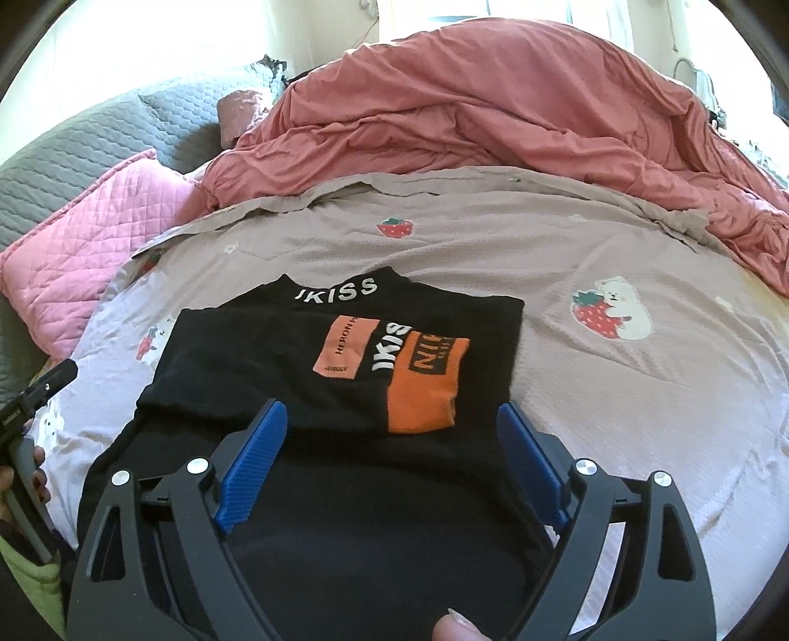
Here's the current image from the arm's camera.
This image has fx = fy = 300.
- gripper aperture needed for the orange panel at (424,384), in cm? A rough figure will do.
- About 5 centimetres
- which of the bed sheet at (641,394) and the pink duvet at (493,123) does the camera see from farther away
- The pink duvet
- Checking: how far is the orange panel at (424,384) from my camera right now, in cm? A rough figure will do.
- About 22 centimetres
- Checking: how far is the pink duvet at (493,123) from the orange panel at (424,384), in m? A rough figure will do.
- About 0.49 metres
